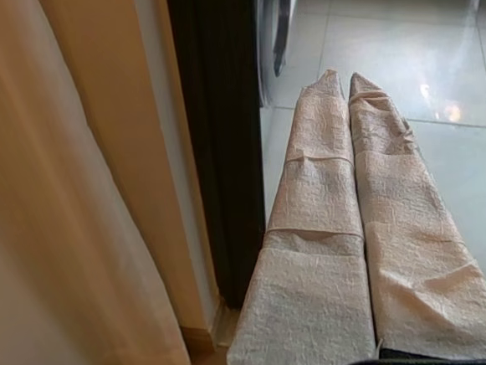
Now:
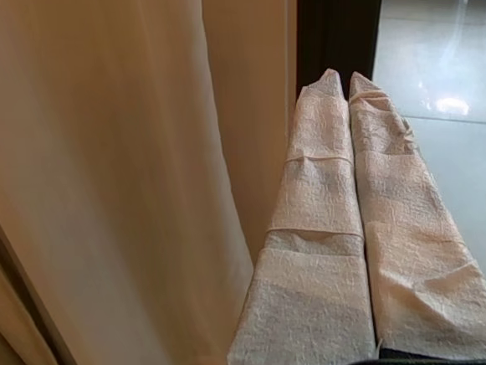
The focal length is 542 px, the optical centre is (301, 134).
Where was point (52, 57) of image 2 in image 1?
out of view
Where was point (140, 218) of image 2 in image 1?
[24, 207]
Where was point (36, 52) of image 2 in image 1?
out of view
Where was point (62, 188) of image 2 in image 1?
out of view
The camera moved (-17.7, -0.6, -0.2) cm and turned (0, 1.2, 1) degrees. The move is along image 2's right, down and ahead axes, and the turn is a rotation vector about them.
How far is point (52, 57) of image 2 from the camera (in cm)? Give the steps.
Same point in image 1: out of view, so can't triangulate
Depth by eye ≈ 54.1 cm
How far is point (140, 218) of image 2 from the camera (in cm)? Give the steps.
Same point in image 1: (24, 207)
Lens distortion: small
Corrected for the turn = (24, 207) rotated by (0, -1.2, -1) degrees = (11, 213)
Disparity in x = 11 - 140 = -129 px
Pixels from centre = 11 - 301 = -290 px
Depth = (focal length · move right - pixels from centre · move ahead) / disparity = (542 · (-17.7) - (-290) · (-0.2)) / (-129) = (-9593.4 - 58) / (-129) = -9651.4 / (-129) = 74.8 cm
